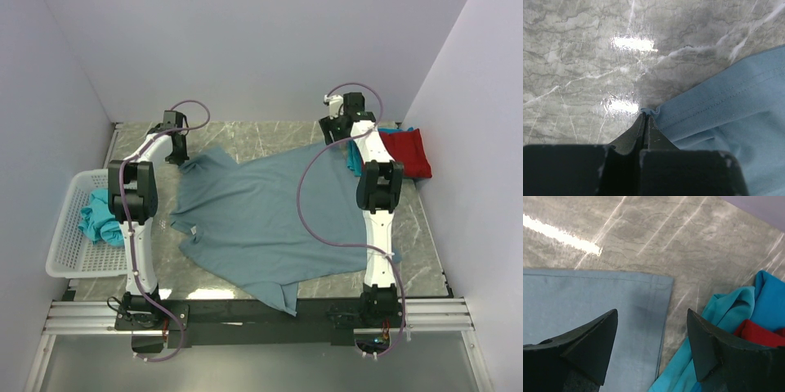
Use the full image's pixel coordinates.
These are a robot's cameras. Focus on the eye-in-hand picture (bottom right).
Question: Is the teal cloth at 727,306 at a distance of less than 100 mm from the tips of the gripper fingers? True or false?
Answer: True.

